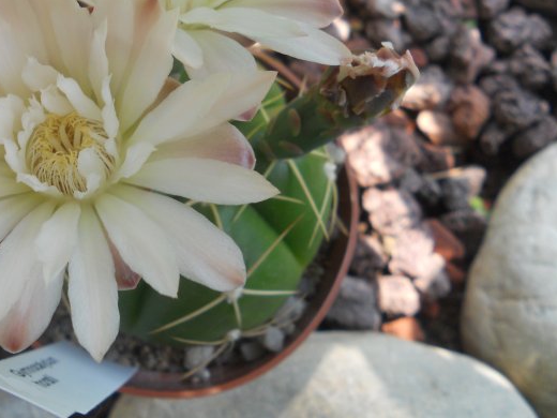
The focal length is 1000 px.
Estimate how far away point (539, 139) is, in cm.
32.4
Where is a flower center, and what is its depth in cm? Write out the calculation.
Location: (65, 150)
Endpoints: (31, 170), (103, 129)
Size in pixels = √((103 − 31)² + (170 − 129)²) = 83 px
Real size ≈ 1.4 cm
Depth = focal length × real size ÷ size in pixels = 1000 × 1.4 ÷ 83 = 16.9 cm
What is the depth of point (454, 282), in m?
0.311
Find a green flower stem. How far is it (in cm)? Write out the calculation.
Location: (340, 103)
Endpoints: (261, 150), (411, 59)
Size in pixels = √((411 − 261)² + (150 − 59)²) = 175 px
Real size ≈ 3.0 cm
Depth = focal length × real size ÷ size in pixels = 1000 × 3.0 ÷ 175 = 17.1 cm
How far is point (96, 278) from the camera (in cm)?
15.8
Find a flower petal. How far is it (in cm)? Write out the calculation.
Location: (93, 288)
Endpoints: (87, 208), (98, 361)
Size in pixels = √((98 − 87)² + (361 − 208)²) = 153 px
Real size ≈ 2.4 cm
Depth = focal length × real size ÷ size in pixels = 1000 × 2.4 ÷ 153 = 15.7 cm
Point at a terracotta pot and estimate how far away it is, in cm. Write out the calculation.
Location: (302, 326)
Endpoints: (156, 397), (358, 221)
Size in pixels = √((358 − 156)² + (397 − 221)²) = 268 px
Real size ≈ 6.7 cm
Depth = focal length × real size ÷ size in pixels = 1000 × 6.7 ÷ 268 = 25.0 cm
